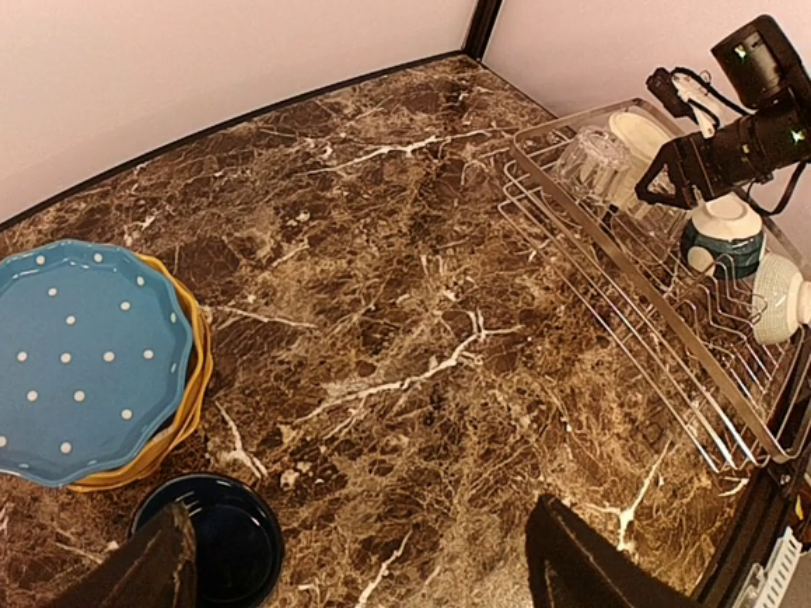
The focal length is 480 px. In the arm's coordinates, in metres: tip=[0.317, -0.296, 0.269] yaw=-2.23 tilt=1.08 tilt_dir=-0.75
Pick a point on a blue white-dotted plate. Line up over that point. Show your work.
Blue white-dotted plate: at (62, 356)
Going straight down, the gripper lands at: (307, 569)
Error right in the image ~ -0.183 m
Error up in the image ~ 0.122 m
Image right, in the arm's axes = (cos(yaw), sin(yaw)) = (cos(-2.23), sin(-2.23)) = (-0.612, -0.790)
Image up, in the arm's axes = (-sin(yaw), cos(yaw)) = (0.790, -0.612)
Move = error right * image right + error up * image up = -0.183 * (-0.612, -0.790) + 0.122 * (0.790, -0.612) = (0.208, 0.070) m
New position = tip + move = (0.317, -0.296) + (0.208, 0.070) = (0.525, -0.226) m
Length of the move = sqrt(0.208**2 + 0.070**2) = 0.219 m
Lined up to begin with (within 0.02 m)? 0.219 >= 0.02, so no
